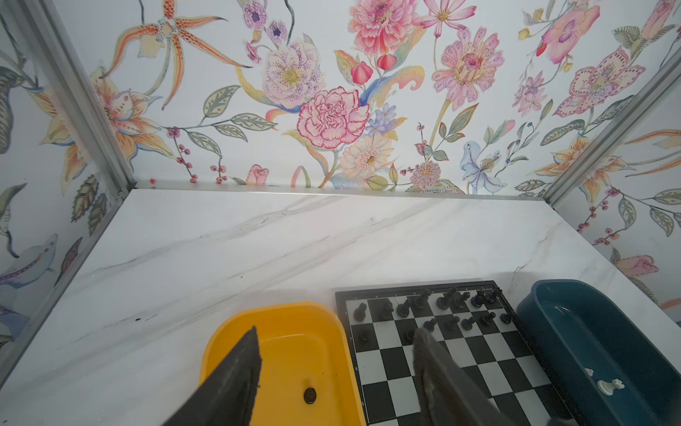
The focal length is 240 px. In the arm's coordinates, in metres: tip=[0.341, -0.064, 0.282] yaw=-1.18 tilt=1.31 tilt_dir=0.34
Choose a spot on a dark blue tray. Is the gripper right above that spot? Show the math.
Dark blue tray: at (545, 317)
Where the gripper would land: below the image
Error right in the image ≈ 0.369 m
Error up in the image ≈ 0.130 m
Image right, in the arm's axes = (cos(yaw), sin(yaw)) = (cos(-1.18), sin(-1.18)) = (0.381, -0.925)
Image up, in the arm's axes = (-sin(yaw), cos(yaw)) = (0.925, 0.381)
Move = error right · image right + error up · image up = 0.369 · (0.381, -0.925) + 0.130 · (0.925, 0.381) = (0.261, -0.292) m
New position = tip + move = (0.341, -0.064) + (0.261, -0.292) = (0.602, -0.356) m
Length of the move = √(0.261² + (-0.292)²) = 0.392 m
Lined up (within 0.02 m)? 0.392 ≥ 0.02, so no
